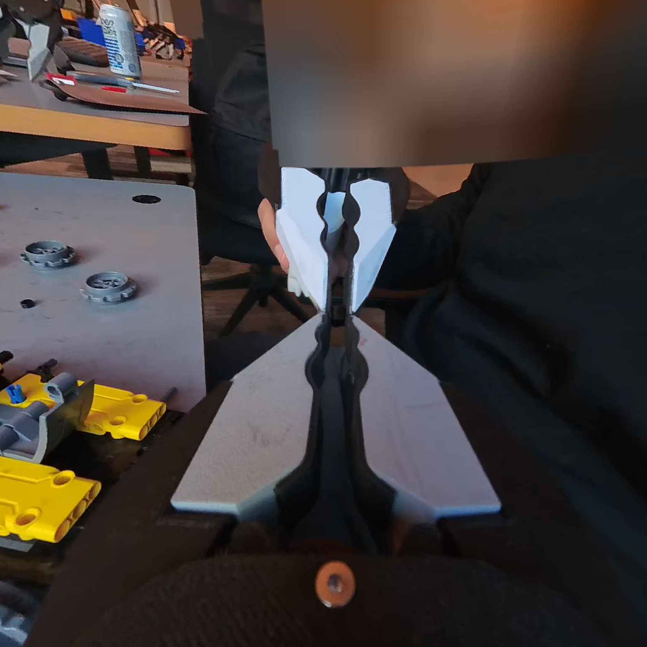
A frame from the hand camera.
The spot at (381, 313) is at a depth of 163 centimeters.
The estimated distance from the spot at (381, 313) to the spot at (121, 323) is 143 centimeters.
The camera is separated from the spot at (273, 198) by 18 centimeters.
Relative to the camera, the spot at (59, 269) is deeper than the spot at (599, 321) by 15 centimeters.
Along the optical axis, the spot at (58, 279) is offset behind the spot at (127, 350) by 6 centimeters.
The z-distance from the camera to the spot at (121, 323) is 27 centimeters.
